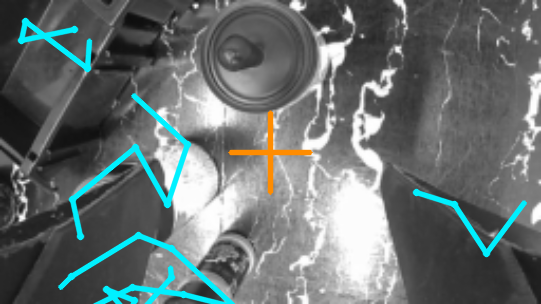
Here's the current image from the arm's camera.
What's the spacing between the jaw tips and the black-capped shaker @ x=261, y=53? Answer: 0.075m
